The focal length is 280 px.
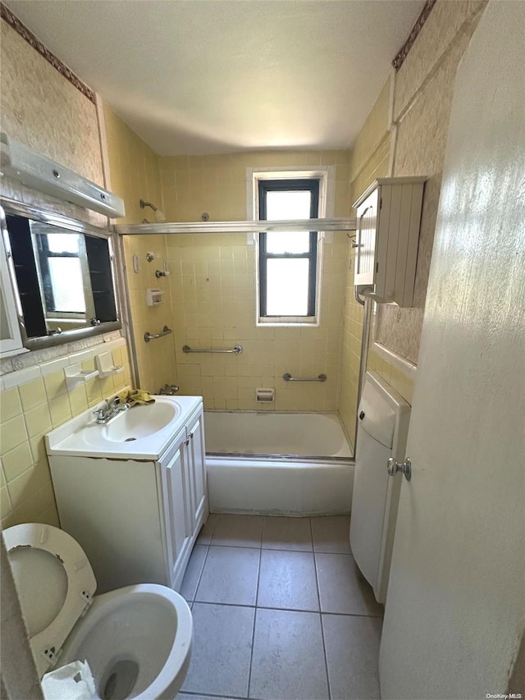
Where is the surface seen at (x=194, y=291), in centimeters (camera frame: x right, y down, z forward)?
(-62, -53, 254)

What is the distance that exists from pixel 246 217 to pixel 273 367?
1341 mm

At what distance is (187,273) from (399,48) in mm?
1918

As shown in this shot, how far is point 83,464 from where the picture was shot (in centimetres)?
118

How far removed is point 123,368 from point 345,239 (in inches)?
77.0

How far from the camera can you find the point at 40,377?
3.79 ft

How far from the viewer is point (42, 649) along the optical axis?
877mm

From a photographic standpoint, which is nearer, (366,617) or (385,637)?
(385,637)

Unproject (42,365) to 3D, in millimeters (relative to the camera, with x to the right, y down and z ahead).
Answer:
(-917, 65, 1167)

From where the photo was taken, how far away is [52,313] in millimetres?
1232

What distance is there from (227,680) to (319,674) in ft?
1.20

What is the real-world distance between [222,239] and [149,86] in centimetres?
106

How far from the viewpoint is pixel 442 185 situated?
2.37 ft

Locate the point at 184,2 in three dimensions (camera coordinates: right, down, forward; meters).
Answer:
(-0.29, -1.29, 1.04)

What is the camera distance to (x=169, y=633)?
3.38 ft

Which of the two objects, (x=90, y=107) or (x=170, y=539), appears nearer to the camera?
(x=170, y=539)

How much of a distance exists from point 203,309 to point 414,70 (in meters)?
2.00

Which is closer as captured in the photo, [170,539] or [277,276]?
[170,539]

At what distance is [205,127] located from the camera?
190 cm

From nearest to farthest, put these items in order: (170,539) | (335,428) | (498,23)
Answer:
(498,23)
(170,539)
(335,428)

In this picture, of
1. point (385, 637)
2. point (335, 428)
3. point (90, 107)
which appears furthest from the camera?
point (335, 428)

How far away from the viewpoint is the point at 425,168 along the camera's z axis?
41.9 inches

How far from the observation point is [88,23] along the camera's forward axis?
112 cm
